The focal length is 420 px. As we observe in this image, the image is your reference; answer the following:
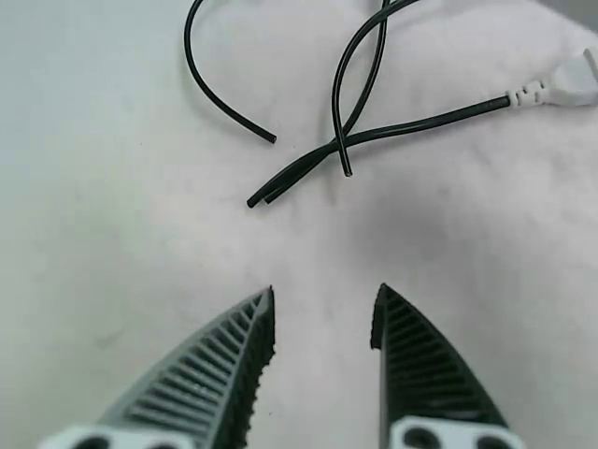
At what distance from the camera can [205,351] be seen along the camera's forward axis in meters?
0.10

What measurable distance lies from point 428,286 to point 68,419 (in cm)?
17.6

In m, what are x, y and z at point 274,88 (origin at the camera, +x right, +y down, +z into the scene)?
(-0.013, -0.070, 0.217)

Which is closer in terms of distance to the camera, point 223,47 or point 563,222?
point 563,222

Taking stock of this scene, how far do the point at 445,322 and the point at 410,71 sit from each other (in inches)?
4.65

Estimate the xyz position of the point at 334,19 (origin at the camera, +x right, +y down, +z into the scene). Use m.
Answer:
(0.018, -0.106, 0.220)

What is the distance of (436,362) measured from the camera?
0.10 m

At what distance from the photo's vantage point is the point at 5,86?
0.26m

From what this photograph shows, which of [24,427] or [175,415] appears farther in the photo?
[24,427]

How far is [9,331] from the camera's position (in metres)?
0.21

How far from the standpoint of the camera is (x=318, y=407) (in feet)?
0.58

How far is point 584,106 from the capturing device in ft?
0.60

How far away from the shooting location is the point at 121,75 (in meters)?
0.24

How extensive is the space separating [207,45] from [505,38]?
0.15 m

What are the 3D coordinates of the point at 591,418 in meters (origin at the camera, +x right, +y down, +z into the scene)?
(0.109, 0.073, 0.156)

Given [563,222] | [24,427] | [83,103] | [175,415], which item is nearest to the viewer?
[175,415]

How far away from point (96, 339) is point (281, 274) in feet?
0.31

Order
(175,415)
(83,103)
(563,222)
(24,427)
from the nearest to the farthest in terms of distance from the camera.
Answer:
(175,415)
(563,222)
(24,427)
(83,103)

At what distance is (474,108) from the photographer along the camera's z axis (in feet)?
0.62

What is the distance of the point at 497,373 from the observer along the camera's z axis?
0.546 ft

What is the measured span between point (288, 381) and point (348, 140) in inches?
4.34

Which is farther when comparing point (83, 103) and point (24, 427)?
point (83, 103)

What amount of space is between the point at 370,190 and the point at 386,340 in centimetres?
9.7
